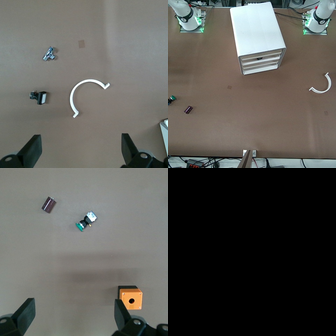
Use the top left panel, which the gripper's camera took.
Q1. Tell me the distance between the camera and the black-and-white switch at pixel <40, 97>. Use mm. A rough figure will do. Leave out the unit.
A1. 541

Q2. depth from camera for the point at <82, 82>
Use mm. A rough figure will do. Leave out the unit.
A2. 549

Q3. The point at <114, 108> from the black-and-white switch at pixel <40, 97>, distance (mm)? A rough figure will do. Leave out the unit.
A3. 306

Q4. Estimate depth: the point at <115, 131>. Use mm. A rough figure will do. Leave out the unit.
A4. 571

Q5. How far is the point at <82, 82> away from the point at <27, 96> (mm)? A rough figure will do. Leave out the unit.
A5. 240

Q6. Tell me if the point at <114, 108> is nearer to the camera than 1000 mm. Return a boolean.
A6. True

